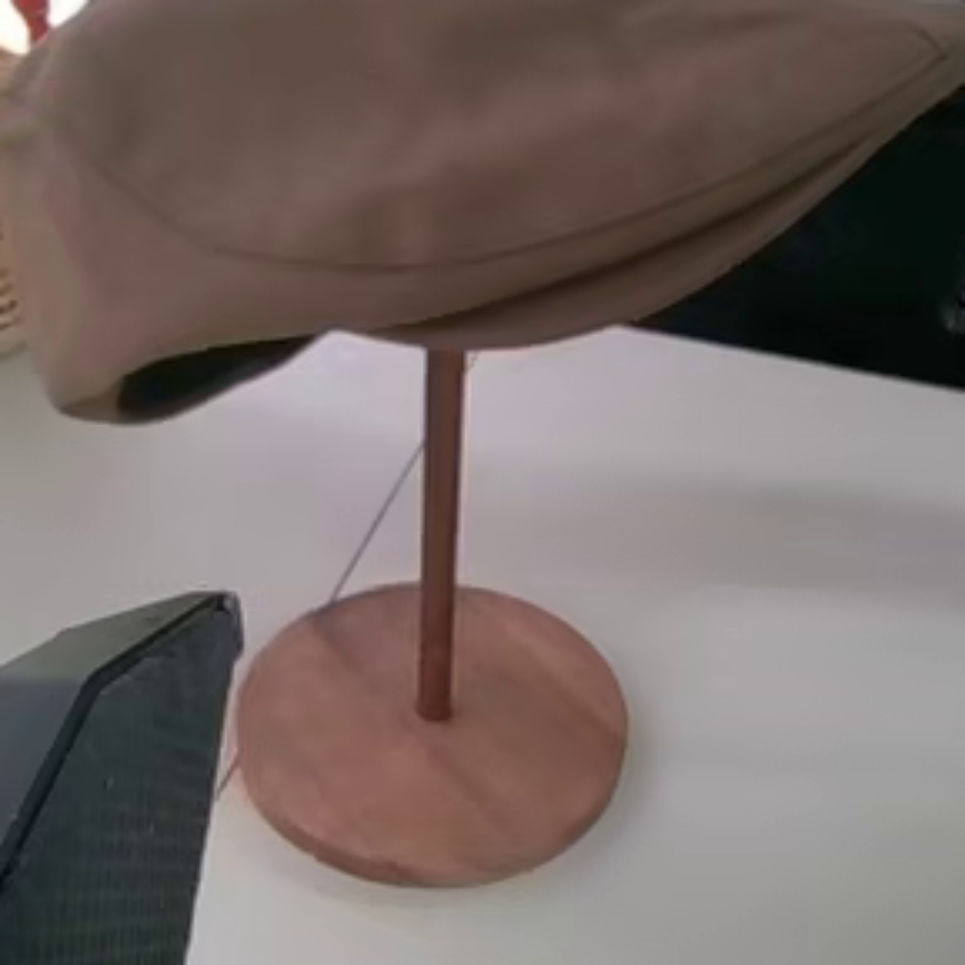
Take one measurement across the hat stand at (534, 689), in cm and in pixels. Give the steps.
Real size ≈ 11.4 cm
Edge pixels: (366, 593), (627, 742)
Size in pixels = √((627 − 366)² + (742 − 593)²) = 301 px
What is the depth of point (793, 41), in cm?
26.2
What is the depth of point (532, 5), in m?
0.270
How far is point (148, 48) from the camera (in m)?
0.281
